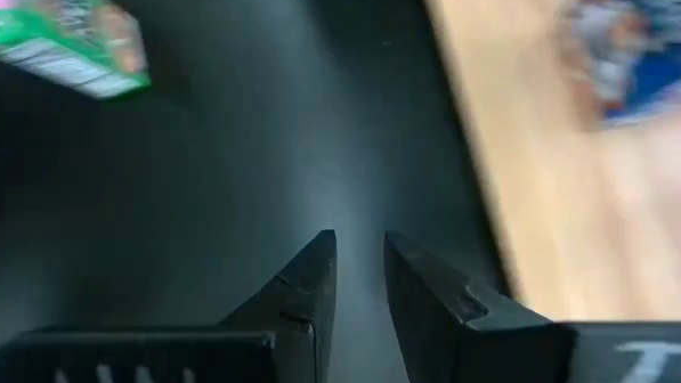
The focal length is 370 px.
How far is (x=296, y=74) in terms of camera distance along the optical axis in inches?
12.88

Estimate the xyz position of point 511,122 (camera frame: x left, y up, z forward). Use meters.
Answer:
(-0.111, 0.045, 0.242)

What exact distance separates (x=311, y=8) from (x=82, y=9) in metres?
0.19

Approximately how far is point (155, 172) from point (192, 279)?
10.8cm

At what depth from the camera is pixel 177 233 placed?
1.102 ft

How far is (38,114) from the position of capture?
0.38m

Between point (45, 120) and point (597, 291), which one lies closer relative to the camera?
point (597, 291)

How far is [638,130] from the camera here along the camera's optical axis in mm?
226

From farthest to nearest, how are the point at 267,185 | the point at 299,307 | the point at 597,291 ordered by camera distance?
the point at 267,185
the point at 597,291
the point at 299,307

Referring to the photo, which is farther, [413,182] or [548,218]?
[413,182]

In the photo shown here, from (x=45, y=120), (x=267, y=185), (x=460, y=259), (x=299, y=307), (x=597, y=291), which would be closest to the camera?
(x=299, y=307)

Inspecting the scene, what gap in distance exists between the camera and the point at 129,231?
1.136ft

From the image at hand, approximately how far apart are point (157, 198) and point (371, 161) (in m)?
0.20

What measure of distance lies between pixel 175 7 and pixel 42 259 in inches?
11.24

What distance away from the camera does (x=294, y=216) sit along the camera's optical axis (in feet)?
1.03

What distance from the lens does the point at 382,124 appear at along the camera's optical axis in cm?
30.7

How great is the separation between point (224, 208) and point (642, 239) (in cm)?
30.3

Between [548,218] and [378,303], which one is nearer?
[548,218]

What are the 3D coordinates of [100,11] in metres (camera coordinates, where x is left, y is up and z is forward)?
(0.212, 0.159, 0.318)

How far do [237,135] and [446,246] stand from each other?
8.01 inches

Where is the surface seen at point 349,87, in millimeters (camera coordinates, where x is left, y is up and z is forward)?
(-8, 89, 316)

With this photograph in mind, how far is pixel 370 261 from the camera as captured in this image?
29.9cm

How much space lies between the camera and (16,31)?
0.783 ft
